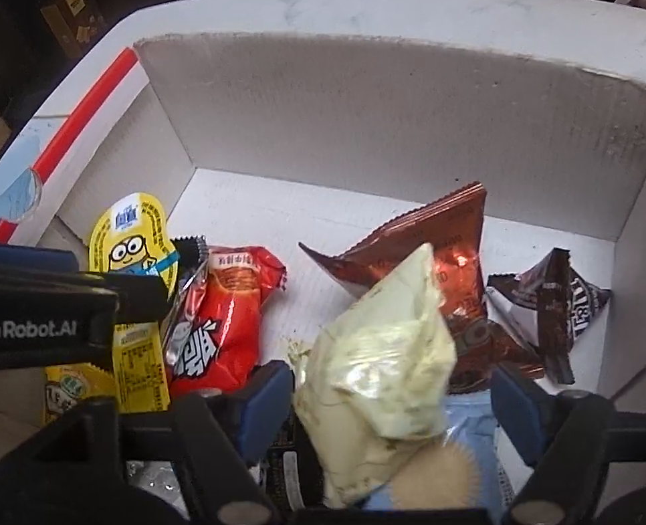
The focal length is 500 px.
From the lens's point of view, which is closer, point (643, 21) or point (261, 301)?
point (261, 301)

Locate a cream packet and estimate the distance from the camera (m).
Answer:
[384, 369], 0.128 m

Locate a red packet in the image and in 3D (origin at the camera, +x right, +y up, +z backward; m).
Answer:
[223,315], at (-0.048, -0.025, -0.235)

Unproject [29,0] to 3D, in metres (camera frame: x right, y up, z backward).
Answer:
(-1.375, 1.147, -1.727)

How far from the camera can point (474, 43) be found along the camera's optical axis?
0.351 metres

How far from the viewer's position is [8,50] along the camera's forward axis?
1.792 meters

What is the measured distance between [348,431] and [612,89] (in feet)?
0.534

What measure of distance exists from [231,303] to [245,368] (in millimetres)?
32

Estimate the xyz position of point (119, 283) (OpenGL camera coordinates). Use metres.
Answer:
(-0.070, -0.007, -0.161)

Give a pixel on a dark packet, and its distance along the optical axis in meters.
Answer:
(550, 307), 0.197 meters

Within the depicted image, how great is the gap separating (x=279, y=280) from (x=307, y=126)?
0.084 meters

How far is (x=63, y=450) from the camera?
0.251ft

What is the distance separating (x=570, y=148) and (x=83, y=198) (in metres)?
0.247

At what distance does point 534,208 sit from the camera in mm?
246

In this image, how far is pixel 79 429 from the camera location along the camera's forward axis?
82 mm

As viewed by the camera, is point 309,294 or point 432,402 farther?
point 309,294

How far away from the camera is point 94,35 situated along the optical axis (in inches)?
79.67

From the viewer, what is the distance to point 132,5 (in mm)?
2202

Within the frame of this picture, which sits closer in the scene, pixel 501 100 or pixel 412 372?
pixel 412 372

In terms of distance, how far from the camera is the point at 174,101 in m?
0.283

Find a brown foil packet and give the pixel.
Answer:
[443,255]
